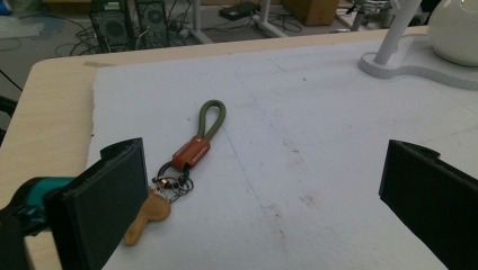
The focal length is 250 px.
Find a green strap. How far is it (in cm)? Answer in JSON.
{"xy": [213, 104], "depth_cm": 28.8}
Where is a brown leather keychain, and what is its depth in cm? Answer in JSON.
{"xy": [173, 186], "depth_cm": 20.7}
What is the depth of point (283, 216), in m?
0.20
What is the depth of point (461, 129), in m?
0.30
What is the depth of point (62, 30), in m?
1.77
